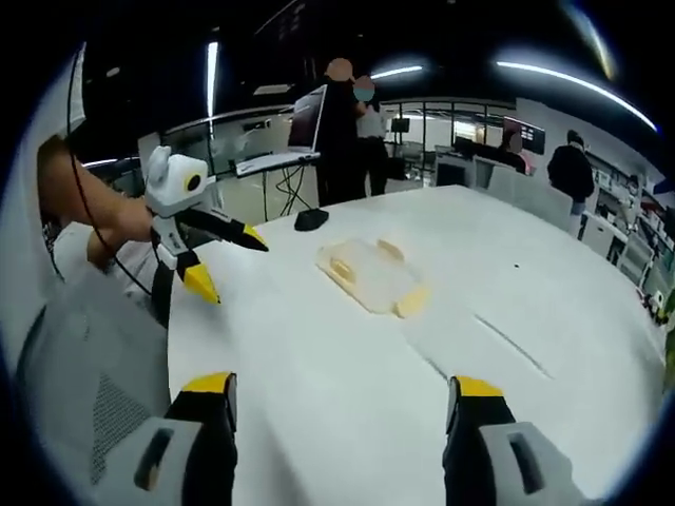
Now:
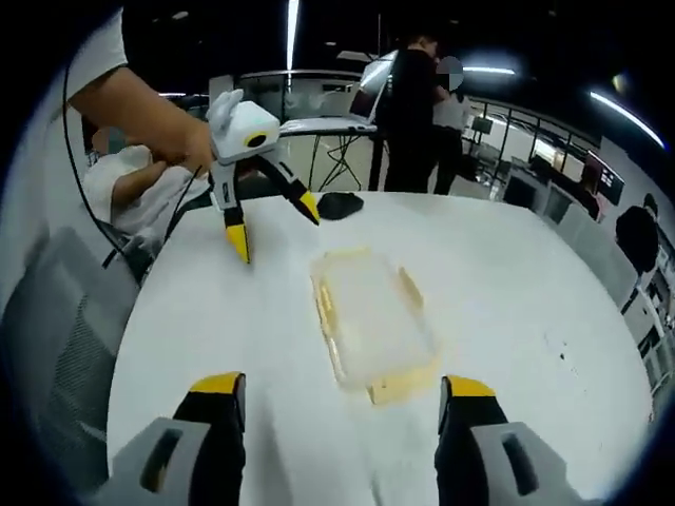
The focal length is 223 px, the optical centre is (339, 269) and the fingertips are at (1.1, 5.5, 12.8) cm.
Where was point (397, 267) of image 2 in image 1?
[374, 241]
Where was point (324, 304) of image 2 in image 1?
[340, 272]
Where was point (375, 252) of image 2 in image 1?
[355, 238]
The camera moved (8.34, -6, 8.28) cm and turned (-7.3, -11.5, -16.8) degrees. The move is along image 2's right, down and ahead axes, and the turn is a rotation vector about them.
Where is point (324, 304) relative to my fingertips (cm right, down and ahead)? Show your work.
In image 1: (340, 272)
Lens distortion: small
With the camera's turn undone = (340, 272) rotated by (7.3, 11.5, 16.8) degrees = (388, 250)
Shift in x = 388 - 324 = 64 px
Pixels from centre = 388 - 339 = 49 px
Depth = (focal length * move right - pixels from centre * move ahead) / shift = (223 * 8.34 - 49 * 8.28) / 64 = (1859.82 - 405.72) / 64 = 1454.1 / 64 = 22.7 cm
Right of the camera = (x - centre x) * depth / focal length = (324 - 339) * 22.7 / 223 = -1.5 cm
Down from the camera = (y - centre y) * depth / focal length = (304 - 269) * 22.7 / 223 = 3.6 cm
From the fingertips = (right, down, depth) - fingertips = (-1.5, 3.6, 22.7) - (1.1, 5.5, 12.8) = (-2.6, -1.9, 9.9) cm
Between the fingers? no
